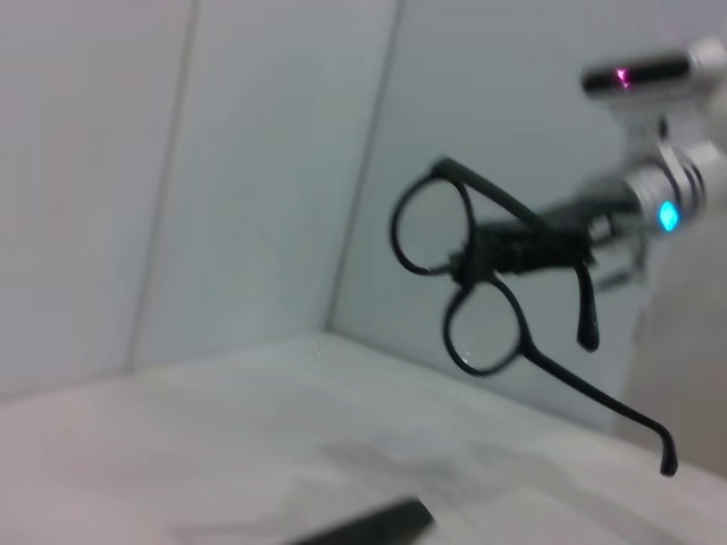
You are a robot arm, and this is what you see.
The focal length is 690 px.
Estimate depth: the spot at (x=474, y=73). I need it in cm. 89.8 cm
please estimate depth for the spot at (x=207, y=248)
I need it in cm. 67.6 cm
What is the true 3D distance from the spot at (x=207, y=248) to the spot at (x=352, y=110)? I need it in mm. 296 mm
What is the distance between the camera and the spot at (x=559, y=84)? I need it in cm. 85.6 cm
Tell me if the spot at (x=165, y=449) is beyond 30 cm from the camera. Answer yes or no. Yes
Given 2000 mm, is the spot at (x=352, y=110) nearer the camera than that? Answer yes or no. Yes
